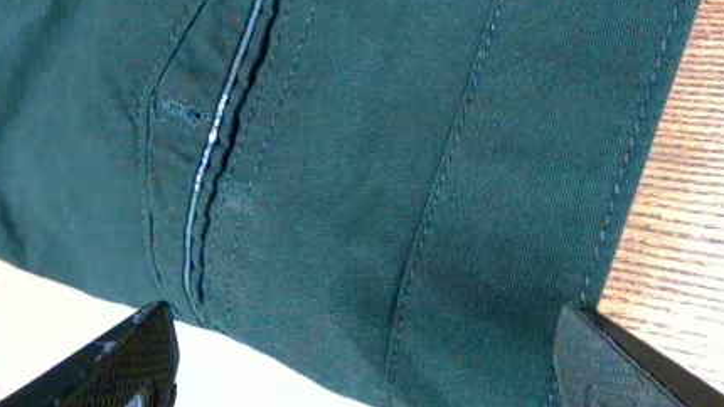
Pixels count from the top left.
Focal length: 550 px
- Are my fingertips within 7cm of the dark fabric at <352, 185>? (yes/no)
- Yes
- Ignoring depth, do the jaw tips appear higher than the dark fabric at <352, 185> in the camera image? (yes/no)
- No
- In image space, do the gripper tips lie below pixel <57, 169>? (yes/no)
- Yes
